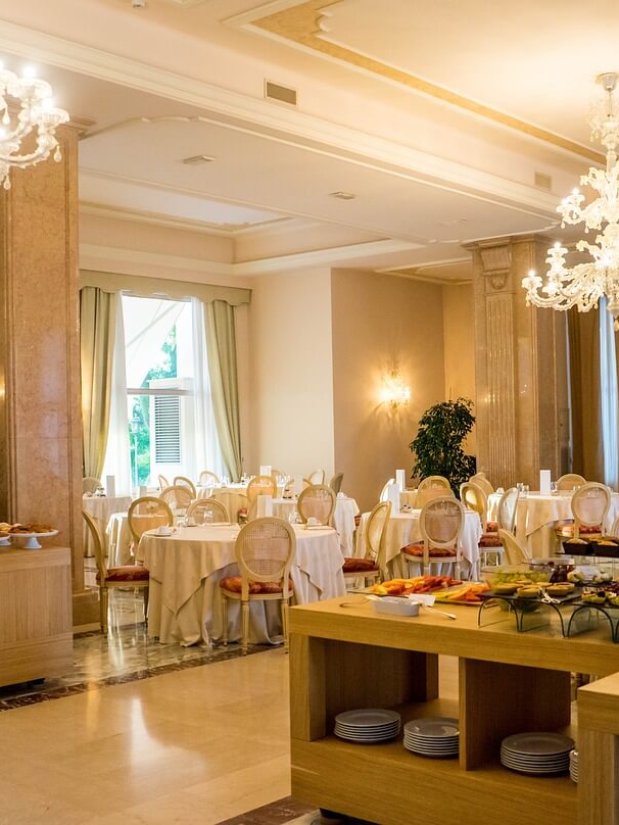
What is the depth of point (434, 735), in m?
3.953
